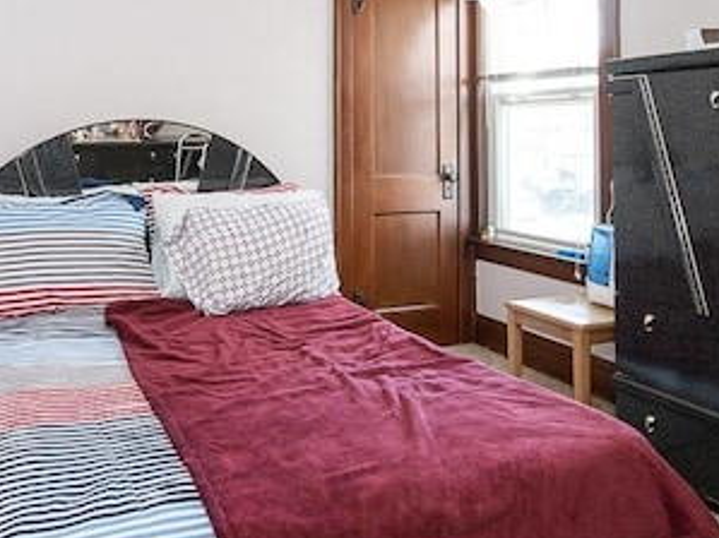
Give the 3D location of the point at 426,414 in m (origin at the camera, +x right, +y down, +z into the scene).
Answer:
(0.14, 0.31, 1.65)

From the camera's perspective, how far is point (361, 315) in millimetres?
2456

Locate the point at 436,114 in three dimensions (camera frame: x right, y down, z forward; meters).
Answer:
(0.41, -0.85, 3.87)

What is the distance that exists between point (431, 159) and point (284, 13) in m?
1.11

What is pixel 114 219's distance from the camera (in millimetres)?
2609

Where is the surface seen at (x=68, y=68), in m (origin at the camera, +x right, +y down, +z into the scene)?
(-1.27, -0.87, 2.95)

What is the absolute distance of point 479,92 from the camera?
3.95m

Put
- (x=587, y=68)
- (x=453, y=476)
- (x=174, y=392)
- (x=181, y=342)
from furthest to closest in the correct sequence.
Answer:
1. (x=587, y=68)
2. (x=181, y=342)
3. (x=174, y=392)
4. (x=453, y=476)

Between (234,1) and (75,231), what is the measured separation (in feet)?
4.78

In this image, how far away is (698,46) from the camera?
7.84ft

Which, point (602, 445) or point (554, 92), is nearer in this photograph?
point (602, 445)

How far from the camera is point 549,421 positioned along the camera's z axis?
1.64 meters

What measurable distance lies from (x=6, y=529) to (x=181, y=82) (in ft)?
7.89

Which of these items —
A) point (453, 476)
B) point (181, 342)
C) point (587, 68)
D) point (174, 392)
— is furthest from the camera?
point (587, 68)

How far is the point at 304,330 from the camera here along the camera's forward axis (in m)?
2.30

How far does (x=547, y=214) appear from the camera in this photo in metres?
3.70

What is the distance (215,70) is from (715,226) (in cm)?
219

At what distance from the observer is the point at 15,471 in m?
1.37

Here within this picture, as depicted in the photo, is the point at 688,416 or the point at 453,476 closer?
the point at 453,476

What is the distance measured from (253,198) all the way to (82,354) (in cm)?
99

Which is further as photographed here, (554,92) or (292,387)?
(554,92)

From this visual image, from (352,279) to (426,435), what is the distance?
224 centimetres

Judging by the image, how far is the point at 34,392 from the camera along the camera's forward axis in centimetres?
172
